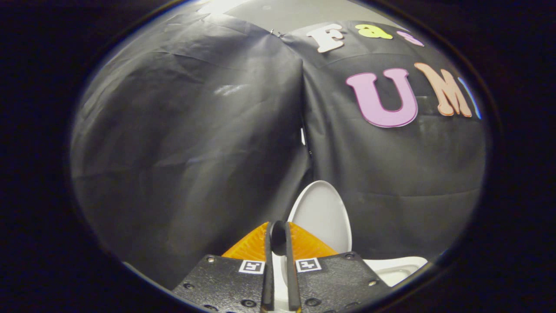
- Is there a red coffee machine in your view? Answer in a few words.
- No
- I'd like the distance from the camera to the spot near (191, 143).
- 27.5 cm
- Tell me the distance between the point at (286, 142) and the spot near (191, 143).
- 31.1 cm
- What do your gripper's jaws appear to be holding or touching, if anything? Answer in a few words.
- A white, rounded object
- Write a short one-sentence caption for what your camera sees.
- A robot gripper with a white rounded object in front of a black sheet decorated with colourful letters.
